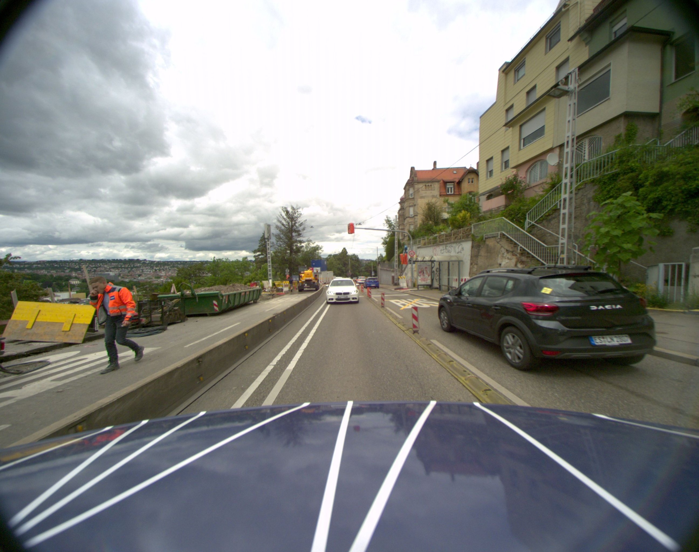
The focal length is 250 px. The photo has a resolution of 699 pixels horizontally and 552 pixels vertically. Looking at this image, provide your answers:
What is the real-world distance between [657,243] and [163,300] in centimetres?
1875

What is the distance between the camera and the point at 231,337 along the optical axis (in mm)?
7276

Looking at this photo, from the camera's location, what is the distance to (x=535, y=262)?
11804 millimetres

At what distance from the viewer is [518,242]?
13.1m

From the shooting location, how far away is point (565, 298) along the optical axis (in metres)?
2.97

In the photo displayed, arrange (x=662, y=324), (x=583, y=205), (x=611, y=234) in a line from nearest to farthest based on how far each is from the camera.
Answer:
(x=662, y=324) < (x=611, y=234) < (x=583, y=205)

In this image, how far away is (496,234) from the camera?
1438 centimetres

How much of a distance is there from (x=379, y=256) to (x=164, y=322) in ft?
237

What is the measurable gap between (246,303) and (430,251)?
665 inches

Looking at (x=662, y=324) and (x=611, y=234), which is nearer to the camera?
(x=662, y=324)

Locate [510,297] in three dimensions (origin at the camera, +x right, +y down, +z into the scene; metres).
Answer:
(2.55, 0.30, 3.93)

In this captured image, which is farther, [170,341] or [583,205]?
[583,205]

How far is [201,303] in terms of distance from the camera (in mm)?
10402

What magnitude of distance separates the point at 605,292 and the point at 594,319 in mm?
439

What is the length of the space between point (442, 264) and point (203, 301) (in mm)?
14582

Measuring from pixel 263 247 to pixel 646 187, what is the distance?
2085 inches

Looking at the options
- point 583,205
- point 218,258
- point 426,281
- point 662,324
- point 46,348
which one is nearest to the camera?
point 662,324

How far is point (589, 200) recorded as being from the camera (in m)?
11.0

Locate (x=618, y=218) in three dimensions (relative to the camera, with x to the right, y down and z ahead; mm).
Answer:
(10434, -2355, 9556)

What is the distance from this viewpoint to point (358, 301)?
15631mm

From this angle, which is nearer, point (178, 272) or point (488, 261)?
point (488, 261)

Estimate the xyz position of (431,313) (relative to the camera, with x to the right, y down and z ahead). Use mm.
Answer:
(3322, 1434, 10167)

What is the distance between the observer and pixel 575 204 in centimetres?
1150
